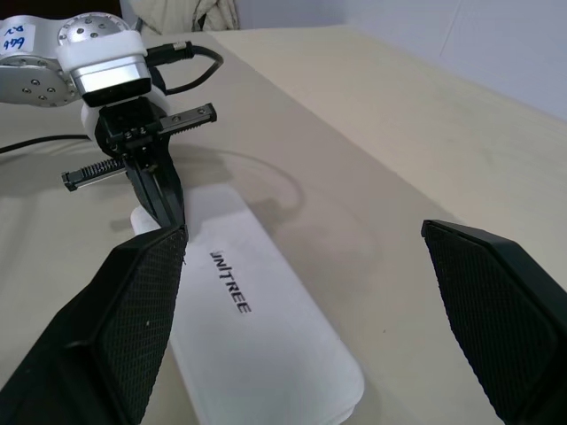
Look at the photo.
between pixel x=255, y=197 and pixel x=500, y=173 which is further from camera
I think pixel x=500, y=173.
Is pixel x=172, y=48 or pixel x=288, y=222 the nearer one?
The closer one is pixel x=172, y=48.
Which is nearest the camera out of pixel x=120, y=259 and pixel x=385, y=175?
The closer one is pixel x=120, y=259.
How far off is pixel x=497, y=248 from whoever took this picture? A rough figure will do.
Looks like 72mm.
